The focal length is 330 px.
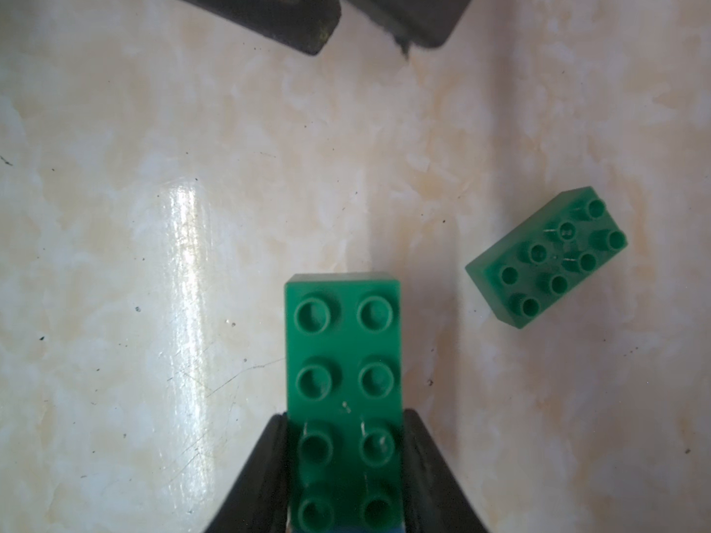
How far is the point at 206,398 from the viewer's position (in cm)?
16.4

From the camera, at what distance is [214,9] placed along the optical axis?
0.270ft

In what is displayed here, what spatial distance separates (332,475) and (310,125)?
0.138 m

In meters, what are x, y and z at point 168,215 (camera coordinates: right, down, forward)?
(-0.092, -0.024, 0.158)

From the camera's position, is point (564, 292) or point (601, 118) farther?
point (601, 118)

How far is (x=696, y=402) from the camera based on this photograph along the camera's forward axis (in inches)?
7.18

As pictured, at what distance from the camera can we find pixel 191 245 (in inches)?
6.27

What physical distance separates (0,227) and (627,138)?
31.7 centimetres

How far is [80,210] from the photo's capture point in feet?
0.509

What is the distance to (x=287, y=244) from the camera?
0.533 feet

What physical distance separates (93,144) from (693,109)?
0.306 metres

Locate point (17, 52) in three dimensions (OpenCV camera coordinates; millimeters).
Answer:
(-164, -97, 150)

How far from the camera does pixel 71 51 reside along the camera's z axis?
151 mm

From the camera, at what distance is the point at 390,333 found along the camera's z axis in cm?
8.8

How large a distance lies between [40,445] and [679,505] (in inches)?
12.88

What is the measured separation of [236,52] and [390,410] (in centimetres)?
16.4

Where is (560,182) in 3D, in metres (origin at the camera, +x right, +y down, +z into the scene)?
(0.105, -0.041, 0.170)

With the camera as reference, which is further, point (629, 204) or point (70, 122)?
point (629, 204)

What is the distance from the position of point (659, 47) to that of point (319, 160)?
186mm

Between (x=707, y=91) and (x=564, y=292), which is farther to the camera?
(x=707, y=91)

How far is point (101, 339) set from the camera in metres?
0.159
